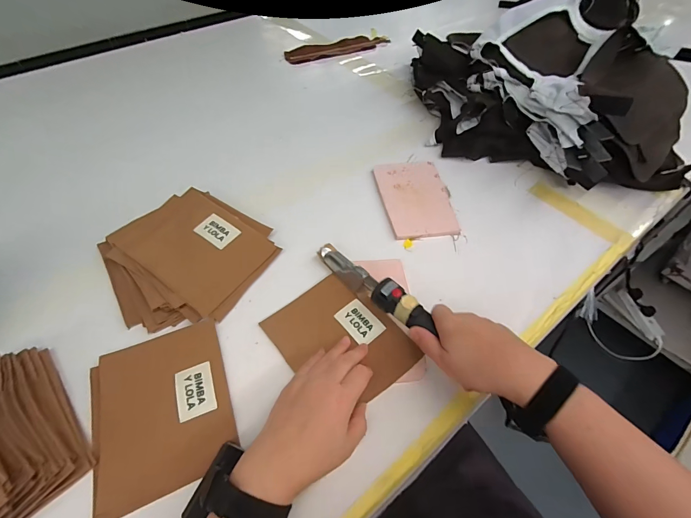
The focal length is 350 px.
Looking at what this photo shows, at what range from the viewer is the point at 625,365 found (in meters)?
1.179

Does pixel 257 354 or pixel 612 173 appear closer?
pixel 257 354

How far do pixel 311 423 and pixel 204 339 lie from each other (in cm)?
19.8

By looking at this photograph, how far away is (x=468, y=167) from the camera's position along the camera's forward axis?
0.651 m

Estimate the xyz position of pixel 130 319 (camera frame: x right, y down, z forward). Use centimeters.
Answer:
(-28.5, 8.0, 46.0)

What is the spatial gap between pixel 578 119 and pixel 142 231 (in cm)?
69.1

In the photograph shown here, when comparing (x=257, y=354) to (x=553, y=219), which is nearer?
(x=257, y=354)

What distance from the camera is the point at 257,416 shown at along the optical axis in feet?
1.284

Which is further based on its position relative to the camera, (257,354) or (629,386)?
(629,386)

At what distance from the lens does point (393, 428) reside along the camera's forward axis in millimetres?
386

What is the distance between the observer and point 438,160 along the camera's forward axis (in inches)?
25.99

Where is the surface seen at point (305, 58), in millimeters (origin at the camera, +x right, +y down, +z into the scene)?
(-111, -556, 960)

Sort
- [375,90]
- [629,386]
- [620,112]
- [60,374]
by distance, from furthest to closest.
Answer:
[629,386], [375,90], [620,112], [60,374]

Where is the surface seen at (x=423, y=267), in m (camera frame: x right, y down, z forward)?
(0.116, 0.013, 0.513)

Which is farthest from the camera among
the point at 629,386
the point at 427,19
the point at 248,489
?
the point at 629,386

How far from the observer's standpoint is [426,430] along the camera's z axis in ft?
1.266

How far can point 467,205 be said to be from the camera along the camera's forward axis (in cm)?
59.3

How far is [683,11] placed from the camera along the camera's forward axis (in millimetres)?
1320

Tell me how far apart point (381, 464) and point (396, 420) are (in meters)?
0.046

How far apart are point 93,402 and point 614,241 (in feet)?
2.462

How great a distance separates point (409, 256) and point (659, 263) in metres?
1.161

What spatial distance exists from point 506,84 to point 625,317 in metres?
0.954

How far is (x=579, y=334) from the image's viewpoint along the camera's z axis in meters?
1.264
